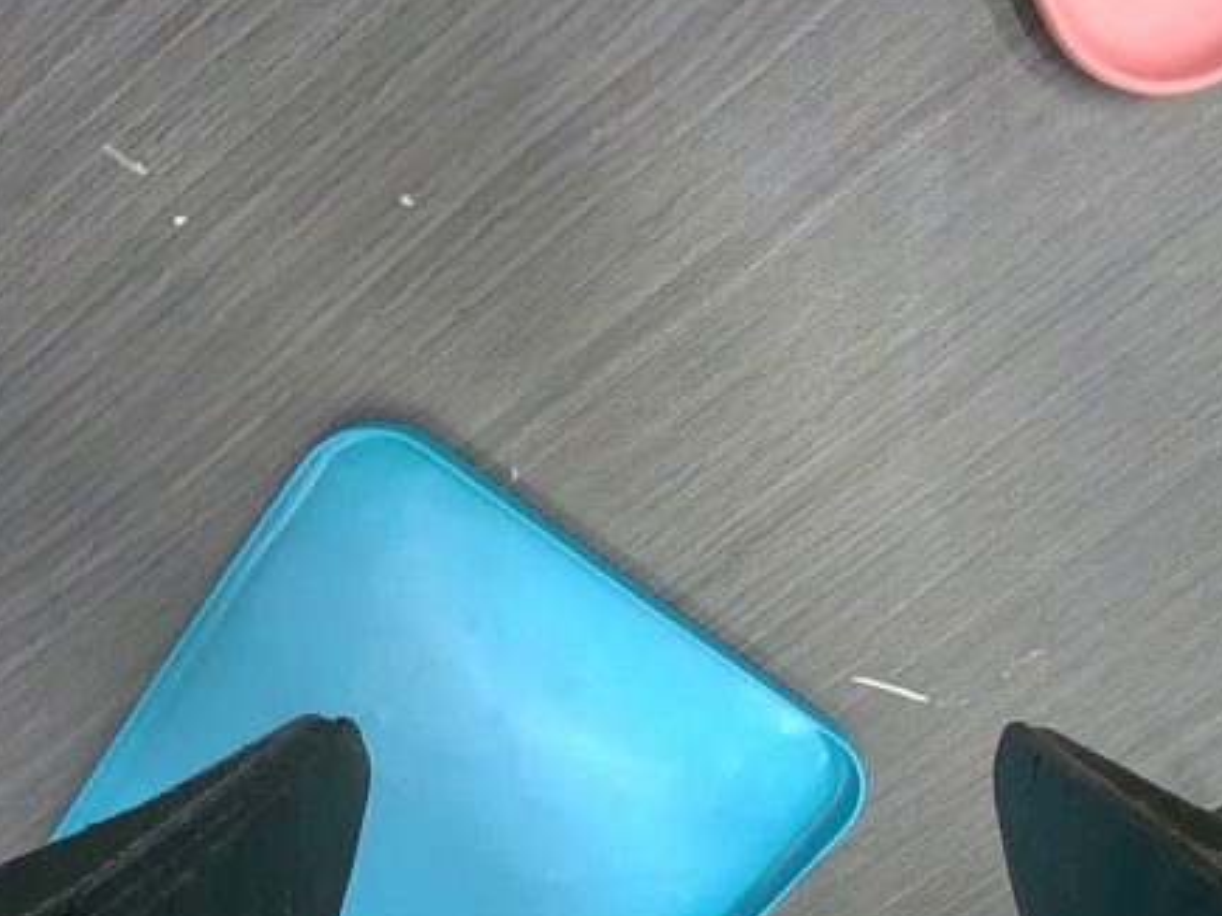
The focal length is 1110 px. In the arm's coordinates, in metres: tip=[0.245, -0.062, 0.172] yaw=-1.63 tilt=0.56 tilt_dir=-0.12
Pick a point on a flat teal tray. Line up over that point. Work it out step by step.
Flat teal tray: at (507, 771)
Where the gripper would land: (656, 489)
Gap right in the picture ≈ -0.044 m
Gap up in the picture ≈ -0.085 m
Picture right, in the arm's axes = (cos(yaw), sin(yaw)) = (cos(-1.63), sin(-1.63)) = (-0.059, -0.998)
Picture up, in the arm's axes = (-sin(yaw), cos(yaw)) = (0.998, -0.059)
Move = gap right × picture right + gap up × picture up = -0.044 × (-0.059, -0.998) + (-0.085) × (0.998, -0.059) = (-0.082, 0.049) m
New position = tip + move = (0.245, -0.062) + (-0.082, 0.049) = (0.163, -0.013) m
Length of the move = √((-0.082)² + 0.049²) = 0.096 m
Already lined up (within 0.02 m)? 0.096 ≥ 0.02, so no
